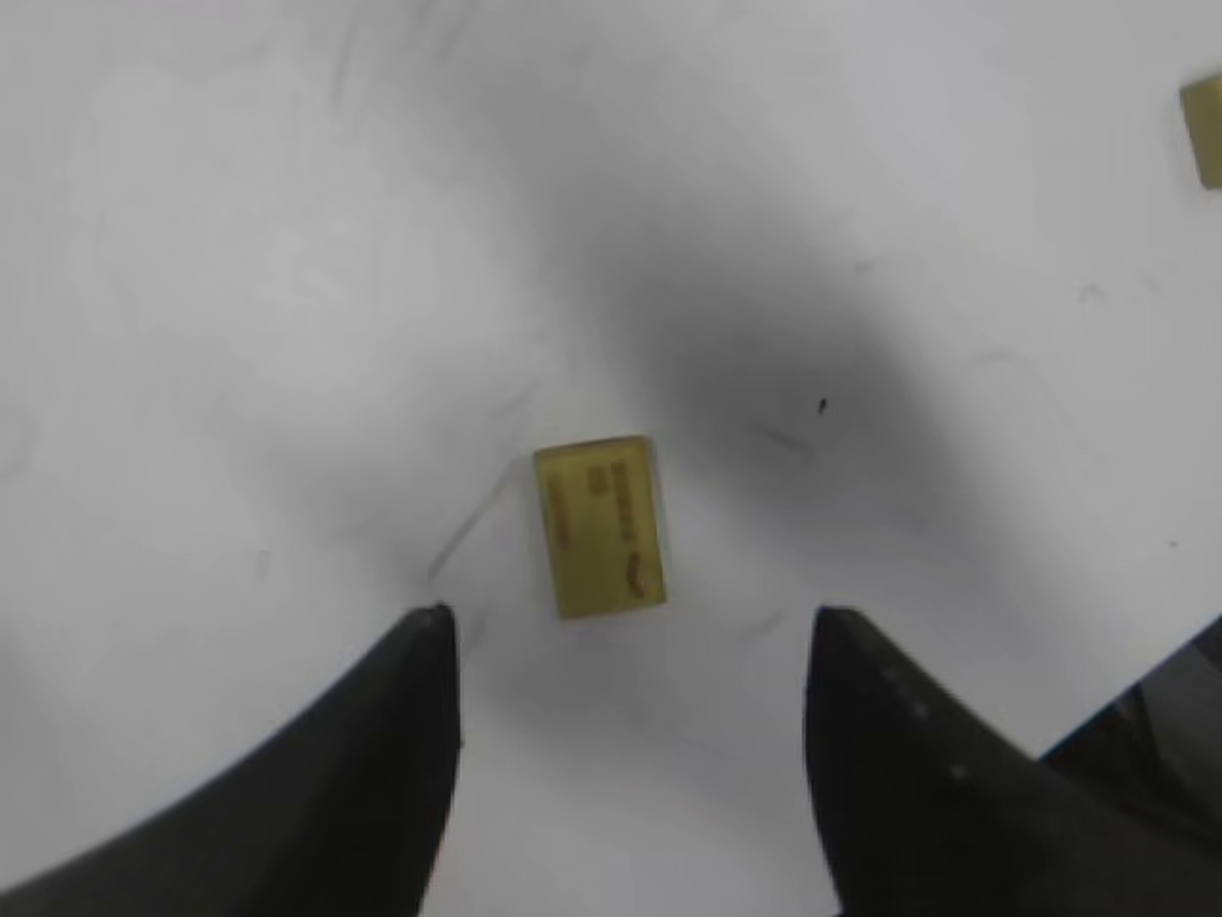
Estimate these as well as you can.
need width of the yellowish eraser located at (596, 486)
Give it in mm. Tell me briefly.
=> Best guess: 22 mm.
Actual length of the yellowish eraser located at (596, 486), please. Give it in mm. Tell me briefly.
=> I'd say 34 mm.
